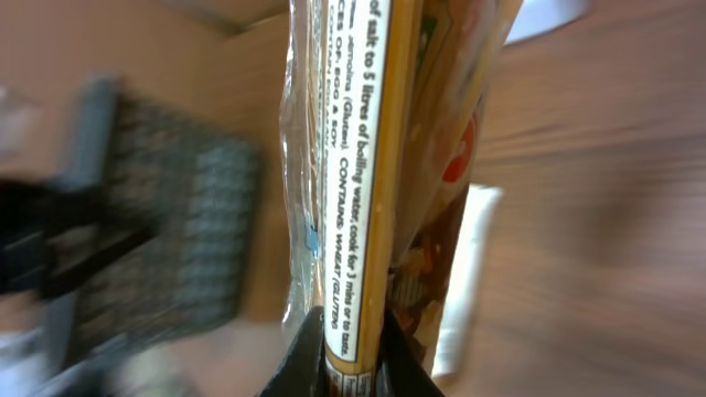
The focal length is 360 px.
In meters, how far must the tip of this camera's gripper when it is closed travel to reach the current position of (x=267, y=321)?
0.540

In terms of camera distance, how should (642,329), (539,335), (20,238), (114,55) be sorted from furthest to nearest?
(114,55) → (539,335) → (642,329) → (20,238)

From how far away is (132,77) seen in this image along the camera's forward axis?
34.06 inches

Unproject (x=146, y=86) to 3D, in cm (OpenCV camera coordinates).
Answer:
(-50.8, -27.5, 88.7)

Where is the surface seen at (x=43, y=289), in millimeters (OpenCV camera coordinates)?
(-190, 58, 220)

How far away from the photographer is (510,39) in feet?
1.207

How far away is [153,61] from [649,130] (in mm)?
991

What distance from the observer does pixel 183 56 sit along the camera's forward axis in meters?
0.935

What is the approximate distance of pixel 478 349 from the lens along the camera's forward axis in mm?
352

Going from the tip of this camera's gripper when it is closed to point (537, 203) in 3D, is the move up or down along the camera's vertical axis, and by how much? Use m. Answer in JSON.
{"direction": "up", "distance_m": 0.028}

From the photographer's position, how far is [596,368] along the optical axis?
287 millimetres

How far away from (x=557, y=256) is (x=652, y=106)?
0.144 metres

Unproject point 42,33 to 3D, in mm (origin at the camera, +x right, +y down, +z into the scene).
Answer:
(-641, -340, 740)

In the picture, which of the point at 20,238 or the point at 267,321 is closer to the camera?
the point at 20,238

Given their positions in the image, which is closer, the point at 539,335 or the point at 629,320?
the point at 629,320

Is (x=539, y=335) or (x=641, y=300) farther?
(x=539, y=335)

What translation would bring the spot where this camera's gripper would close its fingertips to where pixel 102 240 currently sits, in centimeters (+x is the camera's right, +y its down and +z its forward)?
(-17.1, -0.4, 15.1)

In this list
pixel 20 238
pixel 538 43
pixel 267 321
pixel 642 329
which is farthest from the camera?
pixel 267 321

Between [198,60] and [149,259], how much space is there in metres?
0.649

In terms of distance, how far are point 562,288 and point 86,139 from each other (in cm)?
54.5

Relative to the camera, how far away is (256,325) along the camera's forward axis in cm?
60.6

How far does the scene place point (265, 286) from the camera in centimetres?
60.6

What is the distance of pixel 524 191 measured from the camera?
0.346 metres

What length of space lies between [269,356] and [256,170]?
327 millimetres

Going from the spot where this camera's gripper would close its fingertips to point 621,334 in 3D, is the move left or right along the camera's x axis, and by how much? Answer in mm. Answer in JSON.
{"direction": "right", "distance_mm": 215}

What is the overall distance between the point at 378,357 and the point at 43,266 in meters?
0.246

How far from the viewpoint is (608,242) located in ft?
0.965
